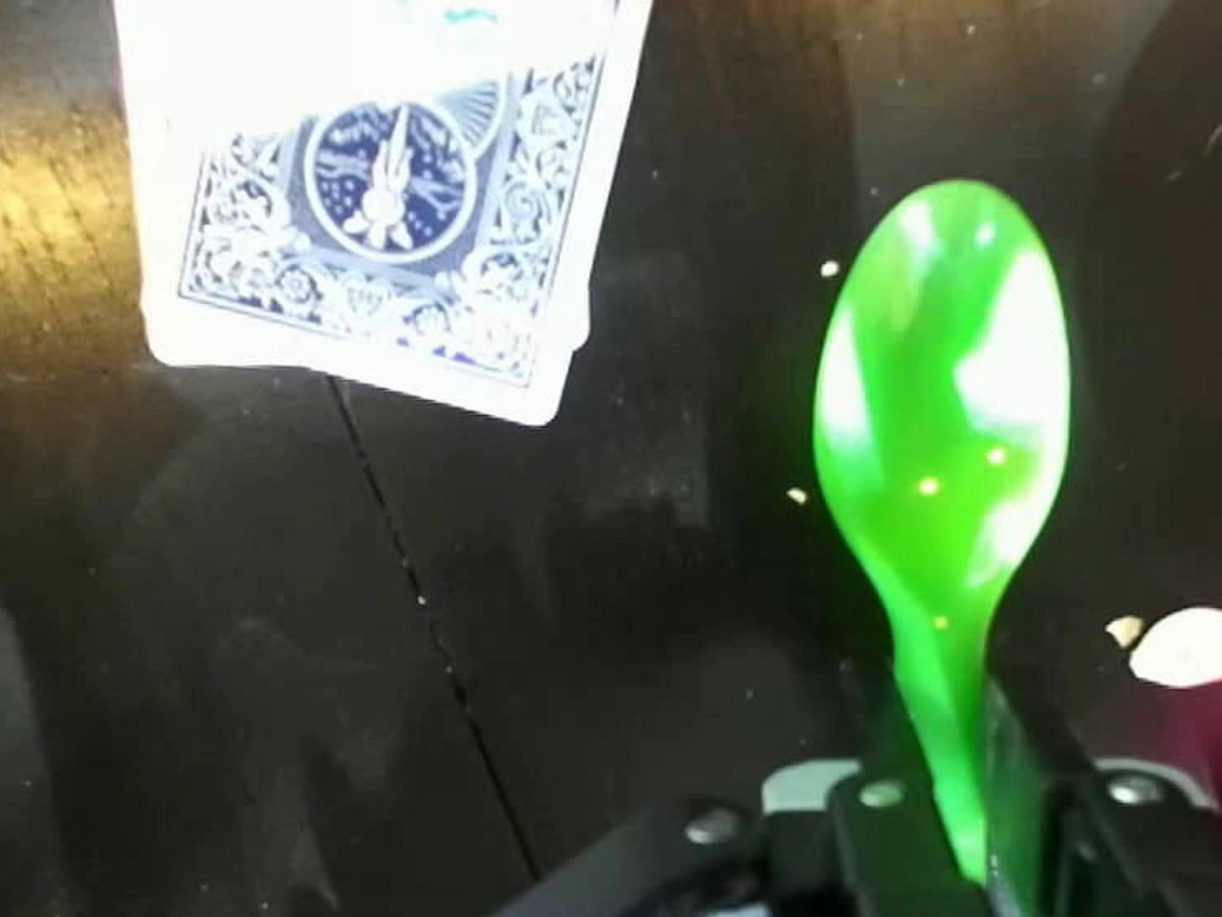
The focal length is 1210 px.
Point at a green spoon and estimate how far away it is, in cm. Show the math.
Position in the image: (943, 418)
Opposite edges: (828, 505), (1033, 542)
Span in pixels = √((1033 − 828)² + (542 − 505)²) = 208 px
Real span ≈ 2.7 cm
Distance from the camera = focal length × real span ÷ span in pixels = 1210 × 2.7 ÷ 208 = 15.7 cm
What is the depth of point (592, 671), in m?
0.200
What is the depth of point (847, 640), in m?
0.201
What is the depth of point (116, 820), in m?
0.202
